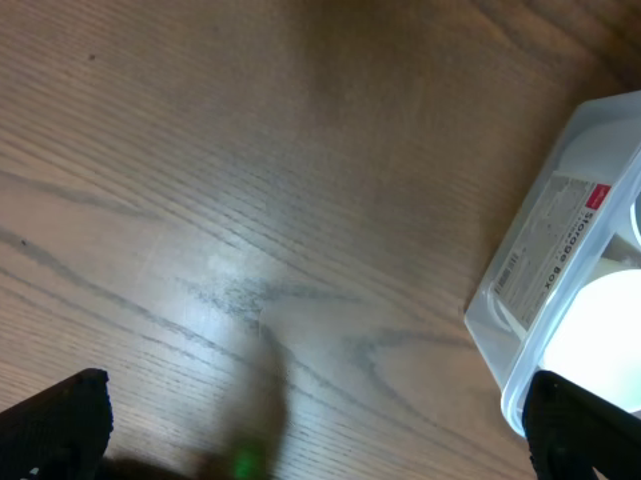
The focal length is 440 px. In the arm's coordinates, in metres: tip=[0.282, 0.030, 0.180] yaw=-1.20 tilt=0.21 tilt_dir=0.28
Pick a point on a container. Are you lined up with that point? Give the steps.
Container: at (600, 166)
Going straight down, the gripper lands at: (305, 219)
Gap right in the image ≈ 0.141 m
Gap up in the image ≈ 0.041 m
Image right, in the arm's axes = (cos(yaw), sin(yaw)) = (cos(-1.20), sin(-1.20)) = (0.362, -0.932)
Image up, in the arm's axes = (-sin(yaw), cos(yaw)) = (0.932, 0.362)
Move = gap right * image right + gap up * image up = 0.141 * (0.362, -0.932) + 0.041 * (0.932, 0.362) = (0.089, -0.117) m
New position = tip + move = (0.282, 0.030) + (0.089, -0.117) = (0.371, -0.087) m
Length of the move = sqrt(0.089^2 + (-0.117)^2) = 0.147 m
Lined up (within 0.02 m)? 0.147 >= 0.02, so no
